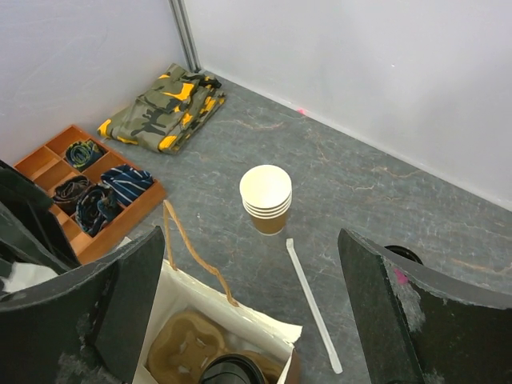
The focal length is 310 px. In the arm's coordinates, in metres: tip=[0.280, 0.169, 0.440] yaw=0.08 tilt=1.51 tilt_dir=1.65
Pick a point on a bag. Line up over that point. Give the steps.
Bag: pixel (274, 331)
Where the gripper would land: (267, 327)
Error right in the picture ≈ 0.006 m
Error up in the picture ≈ -0.001 m
Picture right, in the arm's axes = (cos(yaw), sin(yaw)) = (cos(0.08), sin(0.08)) = (0.997, 0.080)
Picture up, in the arm's axes = (-sin(yaw), cos(yaw)) = (-0.080, 0.997)
Move = error right · picture right + error up · picture up = 0.006 · (0.997, 0.080) + (-0.001) · (-0.080, 0.997) = (0.006, -0.001) m
Goal = tip + move = (0.280, 0.169) + (0.006, -0.001) = (0.286, 0.168) m
Length of the move = √(0.006² + (-0.001)²) = 0.006 m
Lined up before moving (within 0.02 m)? 0.006 < 0.02, so yes
